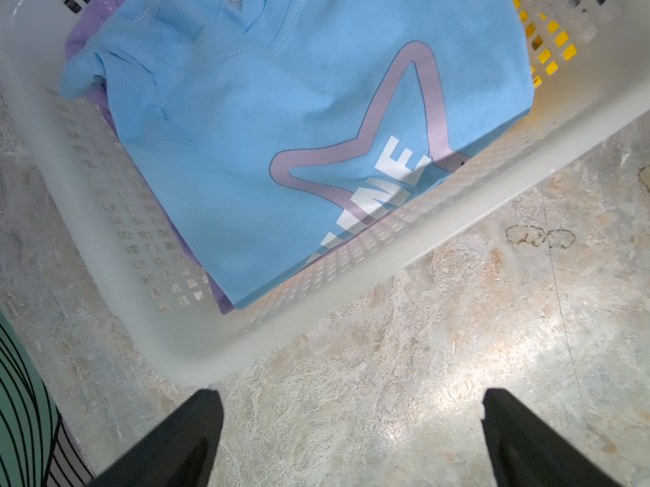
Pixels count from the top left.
(1) Gripper-to-light blue t-shirt @ [282, 126] alignment offset, please. Measure in cm. Return JSON. Use signs: + is right and up.
Solution: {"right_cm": -4.9, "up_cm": 7.1}
(2) Identify the one nearer the gripper fingertips: the lavender t-shirt @ [80, 41] or the white basket @ [202, 358]. Return JSON.
Solution: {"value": "white basket"}
(3) Project the fingertip-to-light blue t-shirt @ [282, 126] vector onto the approach axis: how long is it in cm? Return JSON.
Solution: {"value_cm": 14.4}
